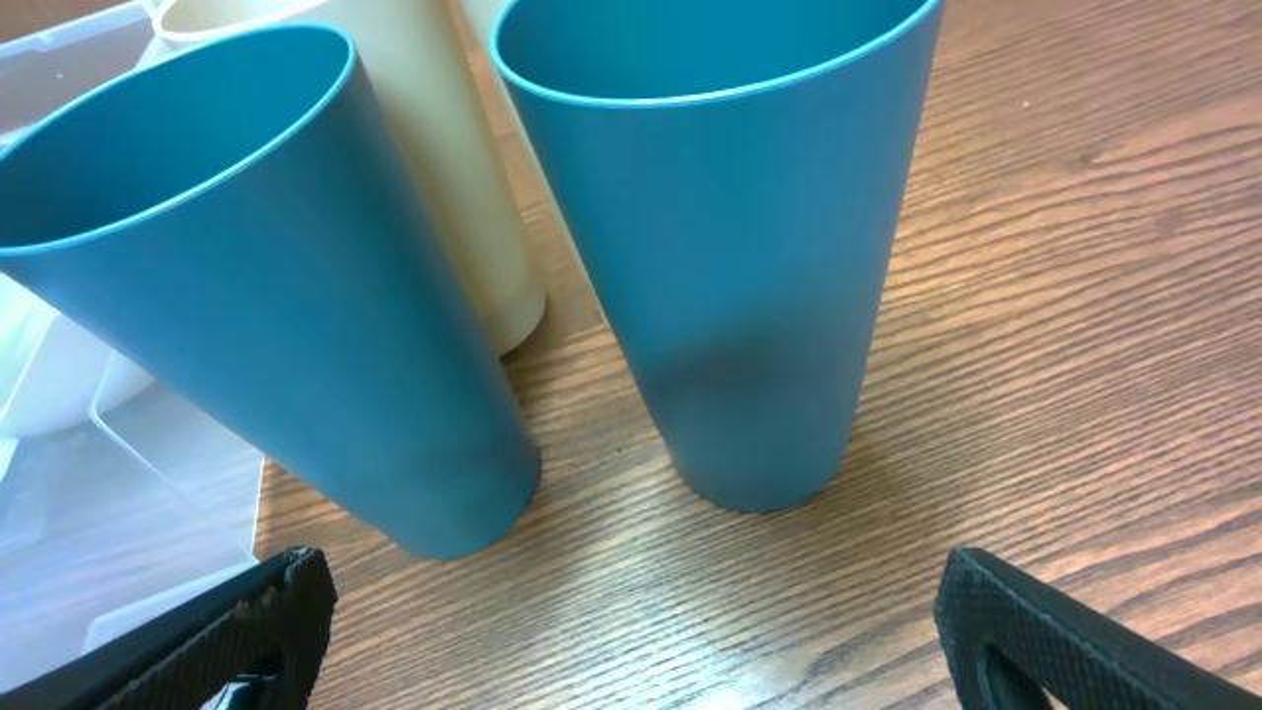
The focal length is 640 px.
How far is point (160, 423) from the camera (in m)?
0.324
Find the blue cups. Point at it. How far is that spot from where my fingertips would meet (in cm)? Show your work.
Where the fingertips would meet: pixel (623, 587), depth ≈ 9.5 cm
Blue cups: pixel (257, 296), depth ≈ 13.4 cm
Ahead = object depth − fingertip depth = 13.4 − 9.5 = 3.9 cm
Right of the fingertips ≈ -7.7 cm
Down from the fingertips ≈ -4.7 cm
Total distance = √(ahead² + right² + down²) = √(3.9² + (-7.7)² + (-4.7)²) = 9.8 cm
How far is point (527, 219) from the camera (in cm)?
37.5
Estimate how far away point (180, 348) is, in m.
0.137
